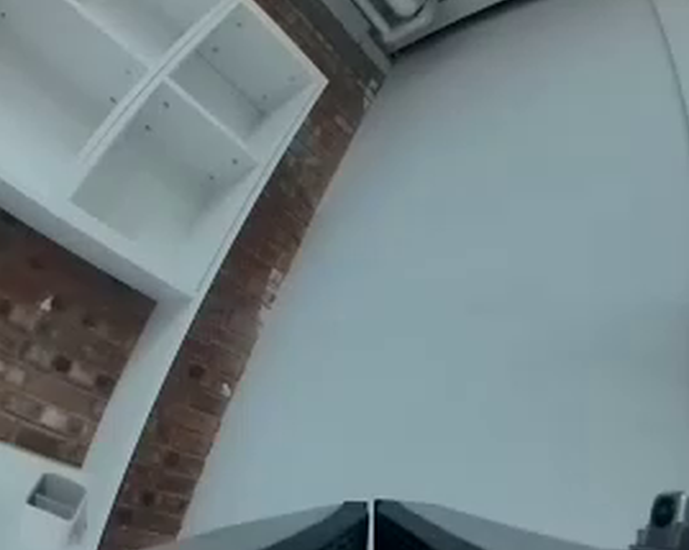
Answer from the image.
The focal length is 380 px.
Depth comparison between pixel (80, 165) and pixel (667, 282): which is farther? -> Pixel (80, 165)
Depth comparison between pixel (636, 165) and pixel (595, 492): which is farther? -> Pixel (636, 165)
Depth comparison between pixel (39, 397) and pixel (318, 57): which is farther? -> Pixel (318, 57)
